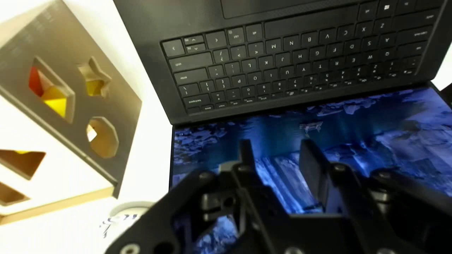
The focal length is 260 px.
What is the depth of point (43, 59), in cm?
20.2
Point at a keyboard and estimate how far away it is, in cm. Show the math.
Location: (352, 45)
Edge pixels: (173, 78), (431, 31)
Span in pixels = √((431 − 173)² + (78 − 31)²) = 262 px
Physical span ≈ 28.7 cm
Distance = focal length × physical span / span in pixels = 260 × 28.7 / 262 = 28.5 cm
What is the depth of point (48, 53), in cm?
20.8
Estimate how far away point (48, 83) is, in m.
0.213
